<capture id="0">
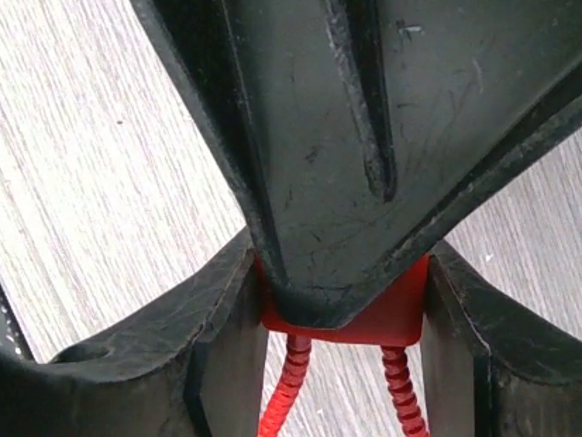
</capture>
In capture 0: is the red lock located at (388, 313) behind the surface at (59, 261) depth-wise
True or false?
False.
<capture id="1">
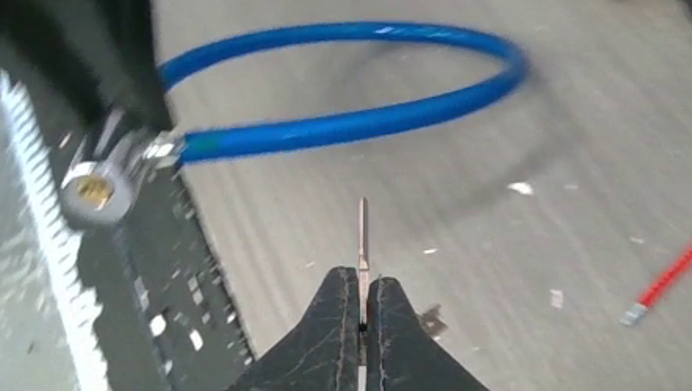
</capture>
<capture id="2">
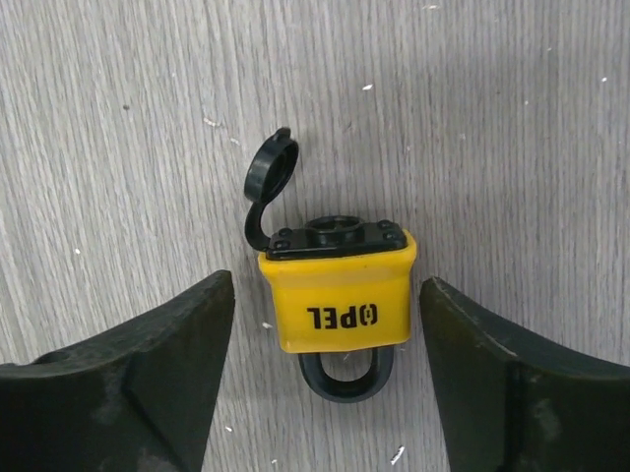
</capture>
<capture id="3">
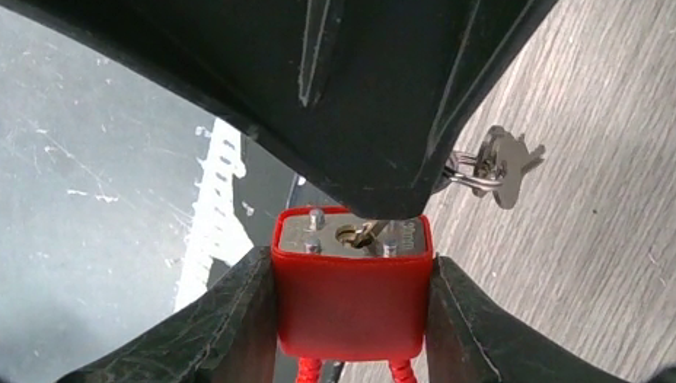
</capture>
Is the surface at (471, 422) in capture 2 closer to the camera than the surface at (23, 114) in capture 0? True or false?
True.
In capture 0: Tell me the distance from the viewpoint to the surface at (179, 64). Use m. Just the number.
0.079
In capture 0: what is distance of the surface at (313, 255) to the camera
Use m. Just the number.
0.105
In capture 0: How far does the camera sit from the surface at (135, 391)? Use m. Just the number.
0.064
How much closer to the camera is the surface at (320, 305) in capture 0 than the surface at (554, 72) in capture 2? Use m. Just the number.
0.025
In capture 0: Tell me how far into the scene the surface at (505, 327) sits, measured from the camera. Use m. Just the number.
0.085
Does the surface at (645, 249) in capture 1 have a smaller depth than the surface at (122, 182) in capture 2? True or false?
False.
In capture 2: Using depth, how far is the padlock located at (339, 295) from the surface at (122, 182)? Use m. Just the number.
0.093
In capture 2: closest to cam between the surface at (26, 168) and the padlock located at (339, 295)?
padlock located at (339, 295)
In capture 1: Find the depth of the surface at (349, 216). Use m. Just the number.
0.419
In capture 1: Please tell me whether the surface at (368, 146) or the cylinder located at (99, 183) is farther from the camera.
surface at (368, 146)
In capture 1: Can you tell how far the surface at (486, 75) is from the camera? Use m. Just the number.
0.404
